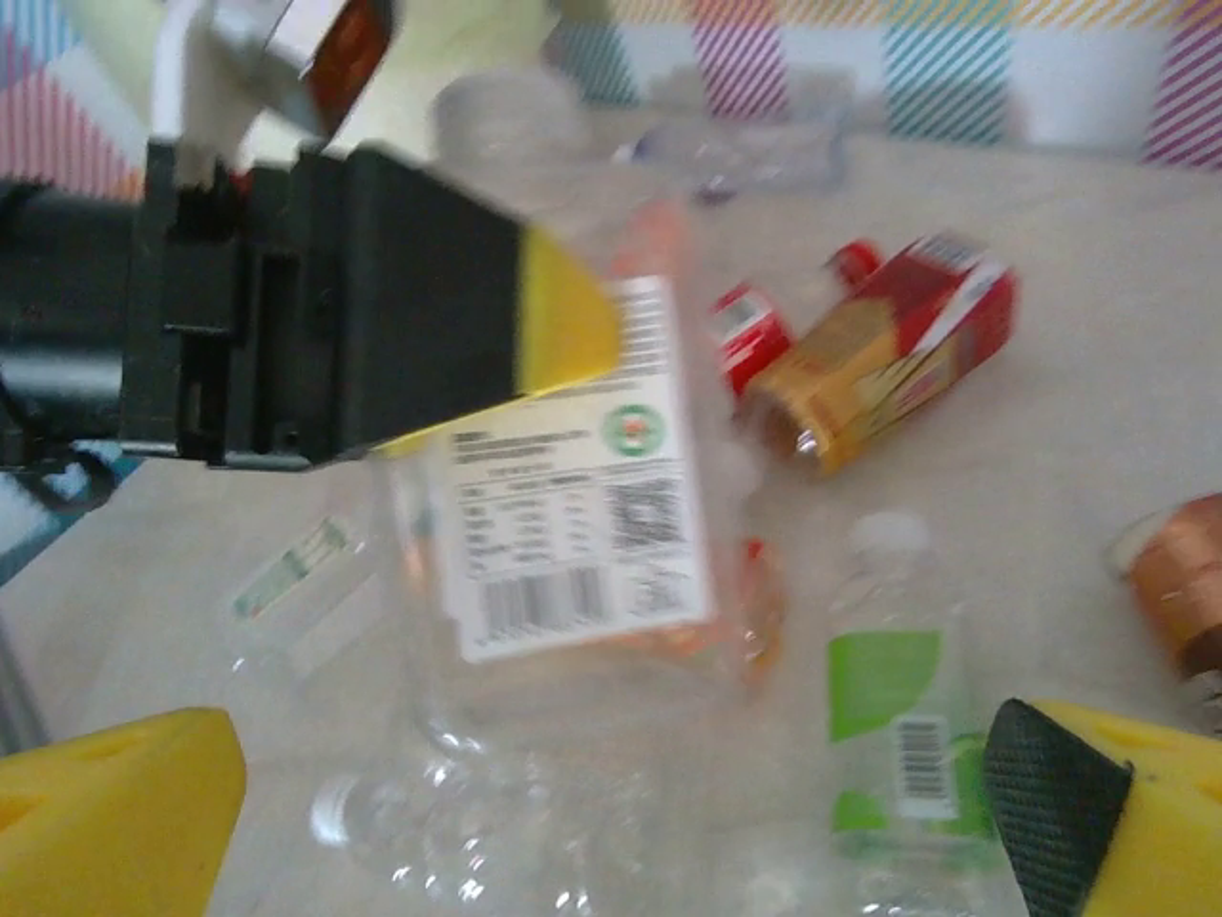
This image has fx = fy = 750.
**Question:** Suppose the white barcode label at x=573, y=478 is rotated so it points at the green label at x=888, y=688. Does it then point right or left in the camera's view?
A: left B: right
**Answer:** B

**Question:** Turn this photo 90° to the right: does the crushed red-and-gold bottle at x=888, y=354 end up below or above the white barcode label at x=573, y=478?
A: above B: below
**Answer:** B

**Question:** Would a gripper starting at the right edge of the image have less or more risk of hitting the green label at x=888, y=688 than one at the left edge?
A: more B: less
**Answer:** A

**Question:** First claim: the crushed red-and-gold bottle at x=888, y=354 is nearer the camera than the white barcode label at x=573, y=478. Second claim: the white barcode label at x=573, y=478 is nearer the camera than the crushed red-and-gold bottle at x=888, y=354. Which is false, the second claim or the first claim?
A: the first claim B: the second claim
**Answer:** A

